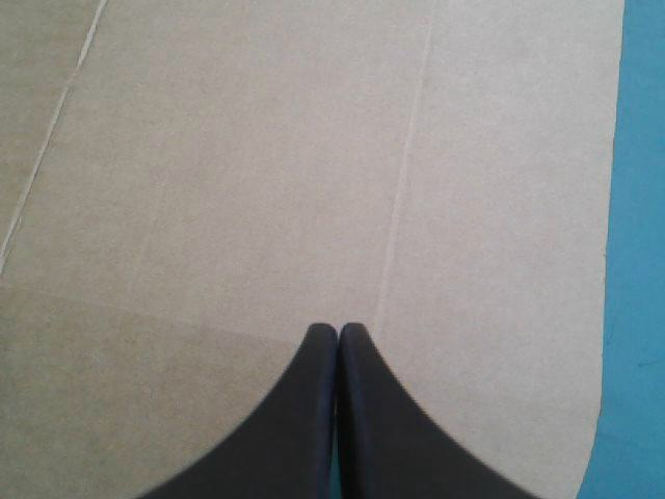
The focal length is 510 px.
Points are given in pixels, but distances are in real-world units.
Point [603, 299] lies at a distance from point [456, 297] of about 7 cm.
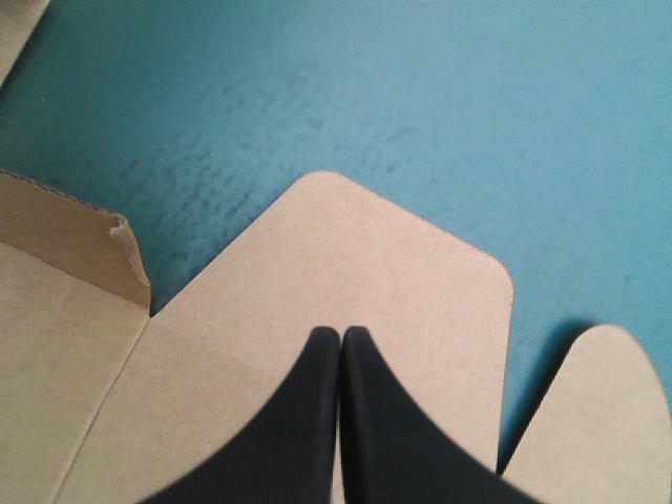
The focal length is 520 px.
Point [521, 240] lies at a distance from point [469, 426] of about 10 cm.
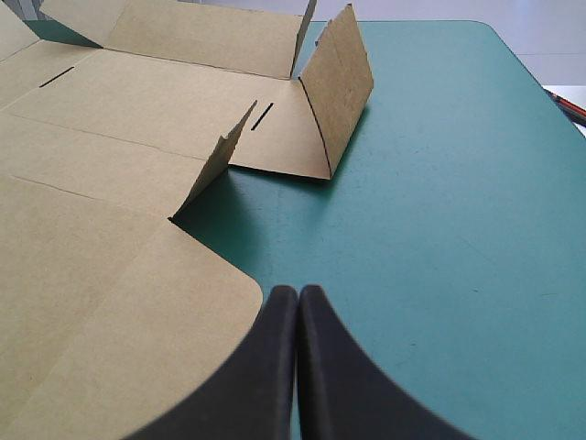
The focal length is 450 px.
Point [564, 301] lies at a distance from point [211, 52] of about 49 cm.
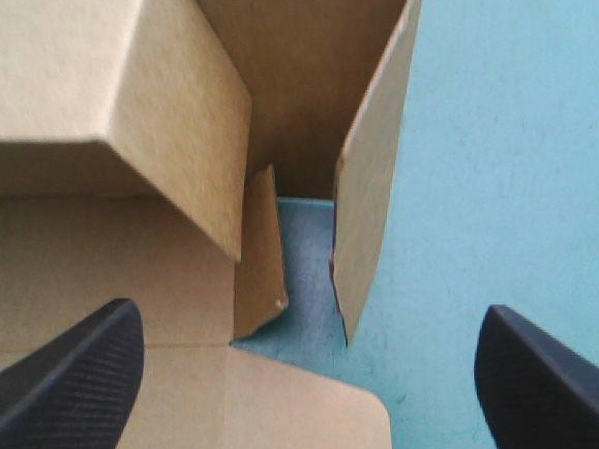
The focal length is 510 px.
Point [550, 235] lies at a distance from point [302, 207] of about 17 cm.
